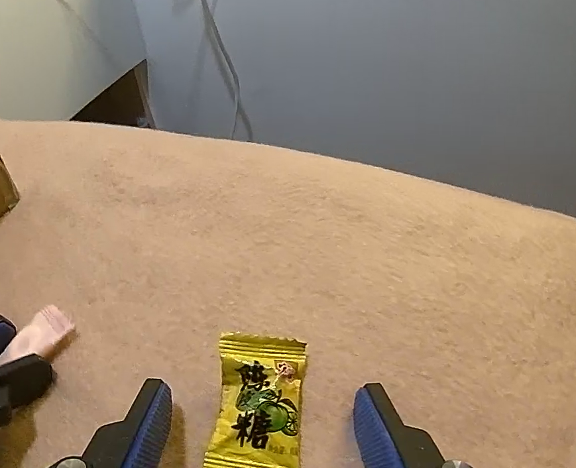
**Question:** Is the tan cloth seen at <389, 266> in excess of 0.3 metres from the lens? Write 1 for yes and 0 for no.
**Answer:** 0

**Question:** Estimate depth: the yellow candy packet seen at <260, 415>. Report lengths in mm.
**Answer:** About 111 millimetres

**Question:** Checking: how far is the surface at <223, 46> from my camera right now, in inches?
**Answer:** About 23.6 inches

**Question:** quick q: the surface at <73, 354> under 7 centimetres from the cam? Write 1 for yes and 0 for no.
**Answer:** 0

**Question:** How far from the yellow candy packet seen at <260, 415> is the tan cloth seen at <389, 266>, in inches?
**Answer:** About 3.0 inches

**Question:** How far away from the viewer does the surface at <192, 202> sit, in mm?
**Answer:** About 184 millimetres

